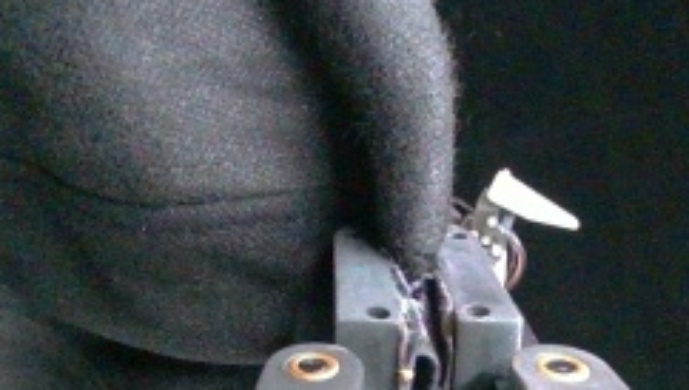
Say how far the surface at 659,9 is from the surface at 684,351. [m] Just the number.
0.689
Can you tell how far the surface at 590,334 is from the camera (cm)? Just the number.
137.1
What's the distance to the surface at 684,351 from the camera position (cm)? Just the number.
125.3
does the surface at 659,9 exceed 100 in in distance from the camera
no
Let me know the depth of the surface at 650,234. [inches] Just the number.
49.6
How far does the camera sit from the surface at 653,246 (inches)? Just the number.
49.6
